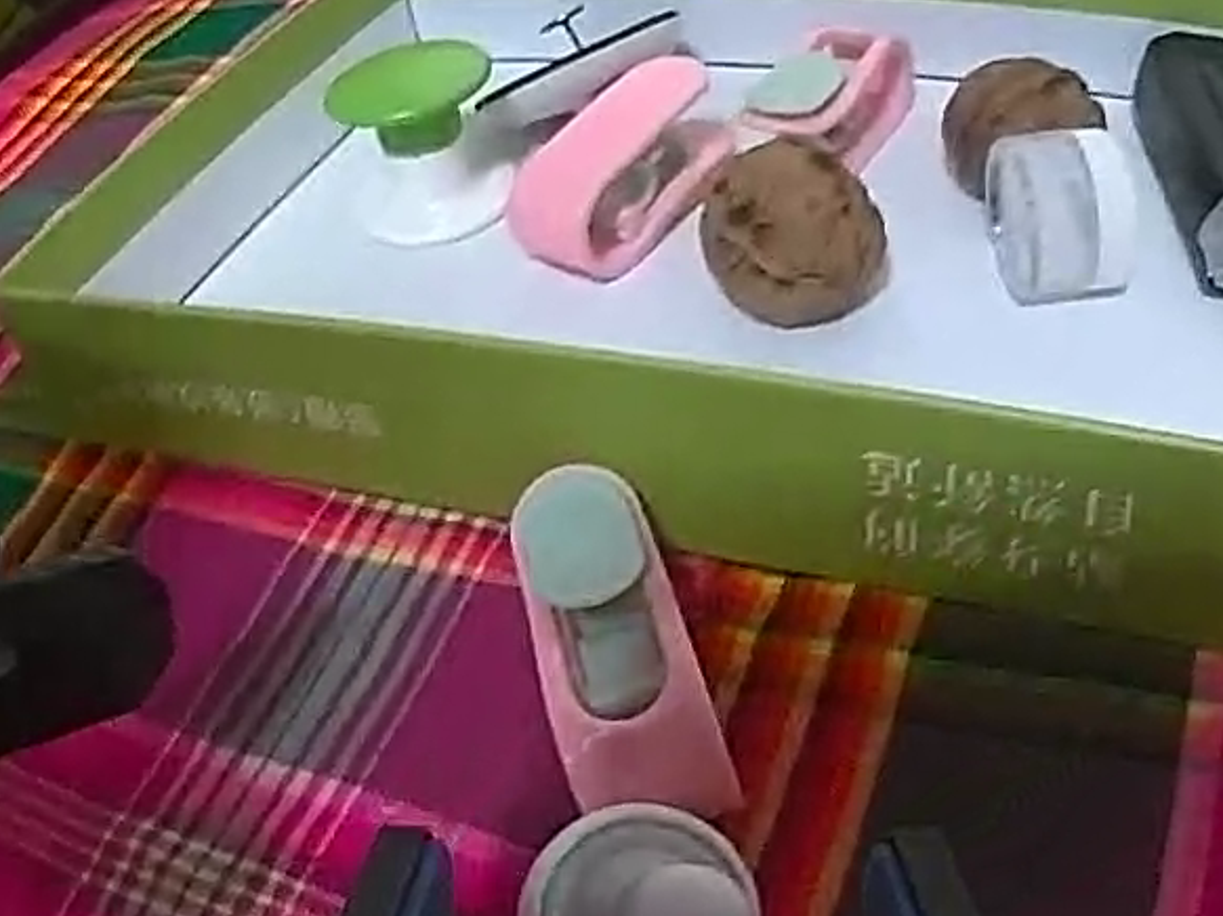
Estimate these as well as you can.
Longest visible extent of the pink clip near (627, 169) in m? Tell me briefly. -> Around 0.038 meters, longest side.
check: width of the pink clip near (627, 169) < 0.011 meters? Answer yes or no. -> No
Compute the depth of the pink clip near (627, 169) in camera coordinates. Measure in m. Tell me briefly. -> About 0.218 meters from the camera.
